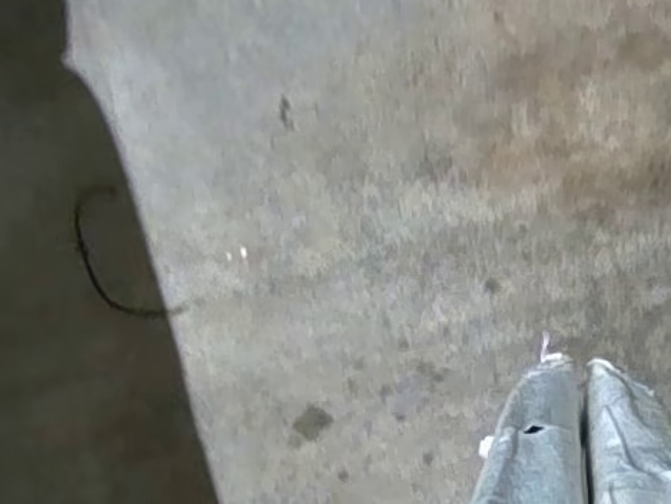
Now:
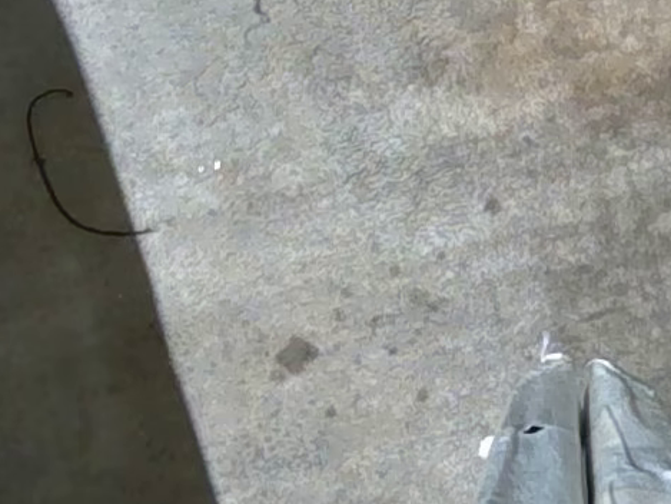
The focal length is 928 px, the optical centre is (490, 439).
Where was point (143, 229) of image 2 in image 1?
[175, 310]
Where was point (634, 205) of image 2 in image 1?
[619, 284]
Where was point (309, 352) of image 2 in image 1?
[324, 420]
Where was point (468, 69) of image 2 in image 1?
[469, 167]
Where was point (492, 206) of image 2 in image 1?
[492, 286]
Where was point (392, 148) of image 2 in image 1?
[401, 235]
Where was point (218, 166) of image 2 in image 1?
[244, 253]
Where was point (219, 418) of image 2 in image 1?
[239, 482]
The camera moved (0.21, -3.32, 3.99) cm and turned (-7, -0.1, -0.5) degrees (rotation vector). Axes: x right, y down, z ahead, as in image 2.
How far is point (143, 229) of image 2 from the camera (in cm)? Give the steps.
Match in image 1: (175, 310)
Lens distortion: small
Without the rotation = (175, 310) rotated by (7, 0.1, 0.5) degrees = (171, 189)
Shift in y = 189 - 229 = -40 px
Pixels from centre = 189 - 439 = -250 px
Depth = (focal length * move down - pixels from centre * move ahead) / shift = (928 * (-3.32) - (-250) * 3.99) / (-40) = (-3080.96 - (-997.5)) / (-40) = -2083.46 / (-40) = 52.1 cm
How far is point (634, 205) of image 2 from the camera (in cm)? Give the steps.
Match in image 1: (619, 284)
Lens distortion: small
Without the rotation = (619, 284) rotated by (7, 0.1, 0.5) degrees = (626, 166)
Shift in y = 166 - 205 = -39 px
Pixels from centre = 166 - 439 = -273 px
Depth = (focal length * move down - pixels from centre * move ahead) / shift = (928 * (-3.32) - (-273) * 3.99) / (-39) = (-3080.96 - (-1089.27)) / (-39) = -1991.69 / (-39) = 51.1 cm
